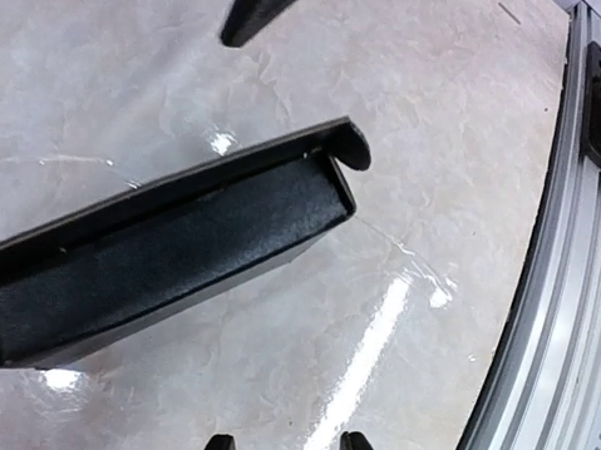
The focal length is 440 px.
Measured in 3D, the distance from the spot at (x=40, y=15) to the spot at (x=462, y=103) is 0.30 m.
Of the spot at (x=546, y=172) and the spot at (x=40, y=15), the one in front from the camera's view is the spot at (x=40, y=15).
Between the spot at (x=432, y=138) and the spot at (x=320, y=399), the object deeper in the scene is the spot at (x=432, y=138).
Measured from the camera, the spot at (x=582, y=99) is 0.38 m away.
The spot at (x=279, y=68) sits 0.27 m from the camera.
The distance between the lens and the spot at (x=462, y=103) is 0.31 m.
